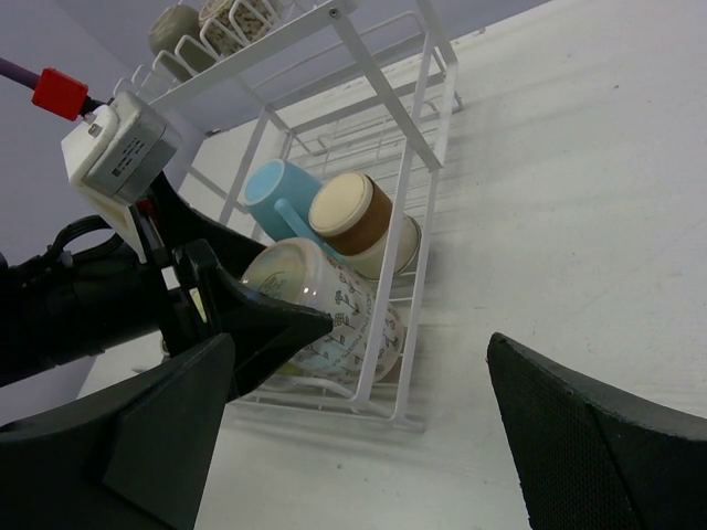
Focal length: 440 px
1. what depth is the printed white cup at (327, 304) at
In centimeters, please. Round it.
Roughly 30 centimeters.
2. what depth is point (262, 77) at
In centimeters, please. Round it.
Roughly 82 centimeters.
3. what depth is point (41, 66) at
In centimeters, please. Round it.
Roughly 76 centimeters.
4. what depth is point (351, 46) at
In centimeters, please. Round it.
Roughly 32 centimeters.
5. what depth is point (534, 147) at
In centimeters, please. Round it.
Roughly 45 centimeters.
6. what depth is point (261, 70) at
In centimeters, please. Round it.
Roughly 80 centimeters.
